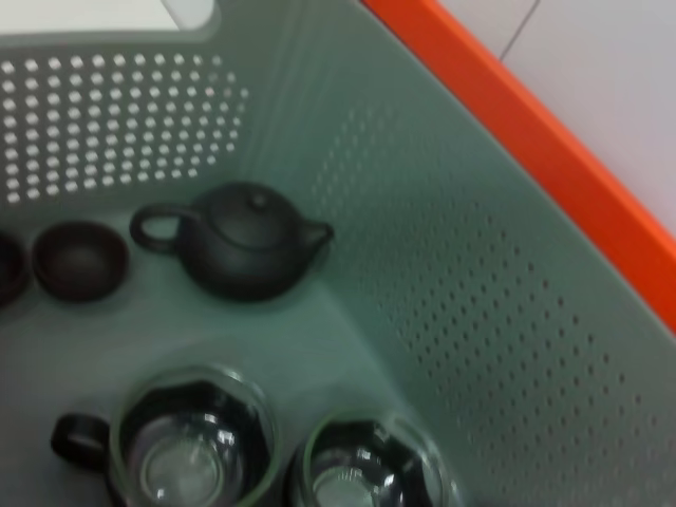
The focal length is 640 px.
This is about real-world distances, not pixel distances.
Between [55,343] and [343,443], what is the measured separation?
0.16m

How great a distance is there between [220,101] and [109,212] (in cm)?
9.4

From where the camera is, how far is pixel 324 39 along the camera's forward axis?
1.174 feet

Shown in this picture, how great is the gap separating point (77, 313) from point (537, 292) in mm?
242

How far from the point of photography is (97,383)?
33.2cm

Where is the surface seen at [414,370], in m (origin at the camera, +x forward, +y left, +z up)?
(0.380, -0.042, -0.067)

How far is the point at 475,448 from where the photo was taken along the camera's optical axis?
1.168 ft

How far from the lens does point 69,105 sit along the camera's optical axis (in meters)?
0.32

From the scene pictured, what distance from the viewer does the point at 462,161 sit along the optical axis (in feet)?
1.04

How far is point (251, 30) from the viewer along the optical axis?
1.109 feet

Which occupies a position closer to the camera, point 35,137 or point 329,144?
point 35,137

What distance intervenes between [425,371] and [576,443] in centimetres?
9.4

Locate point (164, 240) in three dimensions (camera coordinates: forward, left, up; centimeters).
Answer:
(38.3, 10.7, 1.0)

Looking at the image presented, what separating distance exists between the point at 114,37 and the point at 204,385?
0.565 ft

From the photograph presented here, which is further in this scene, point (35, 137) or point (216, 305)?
point (216, 305)

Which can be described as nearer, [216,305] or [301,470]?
[301,470]

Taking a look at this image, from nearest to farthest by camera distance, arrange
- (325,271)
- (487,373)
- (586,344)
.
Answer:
(586,344) → (487,373) → (325,271)

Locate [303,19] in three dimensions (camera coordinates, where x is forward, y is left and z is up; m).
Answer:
(0.351, 0.022, 0.130)

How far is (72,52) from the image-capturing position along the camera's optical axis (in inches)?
11.60

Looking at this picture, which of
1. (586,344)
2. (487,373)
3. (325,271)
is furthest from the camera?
(325,271)

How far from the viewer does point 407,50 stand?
12.77 inches

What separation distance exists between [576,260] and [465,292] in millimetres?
67

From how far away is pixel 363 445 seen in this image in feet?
1.12
